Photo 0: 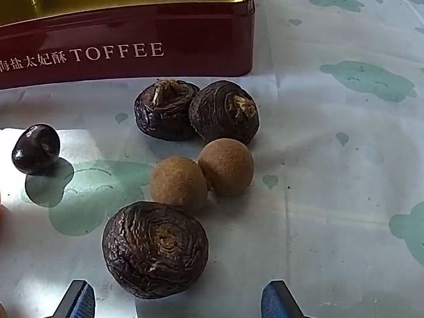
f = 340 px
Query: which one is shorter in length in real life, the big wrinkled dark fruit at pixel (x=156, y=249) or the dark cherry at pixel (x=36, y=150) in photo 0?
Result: dark cherry
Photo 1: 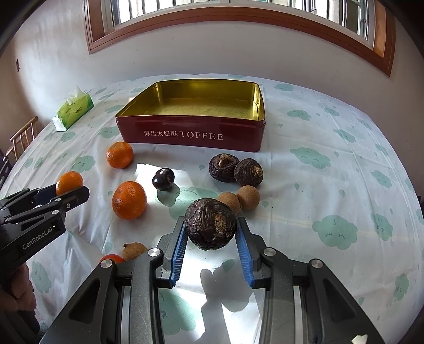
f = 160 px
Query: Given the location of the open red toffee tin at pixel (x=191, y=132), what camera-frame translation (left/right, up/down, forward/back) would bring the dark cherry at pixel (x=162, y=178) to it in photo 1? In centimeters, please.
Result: right 2.6, up 6.3, forward 3.9
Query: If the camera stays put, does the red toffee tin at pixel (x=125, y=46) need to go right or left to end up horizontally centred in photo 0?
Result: right
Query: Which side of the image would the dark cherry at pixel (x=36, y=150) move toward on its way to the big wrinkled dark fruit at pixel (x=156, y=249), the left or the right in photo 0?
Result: right
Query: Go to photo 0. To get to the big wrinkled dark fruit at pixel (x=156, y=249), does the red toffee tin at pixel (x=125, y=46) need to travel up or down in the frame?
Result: down
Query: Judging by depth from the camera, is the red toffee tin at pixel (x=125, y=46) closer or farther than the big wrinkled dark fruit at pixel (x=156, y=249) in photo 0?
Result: farther
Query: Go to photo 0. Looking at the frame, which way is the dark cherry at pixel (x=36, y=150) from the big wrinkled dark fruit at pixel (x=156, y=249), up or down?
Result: up
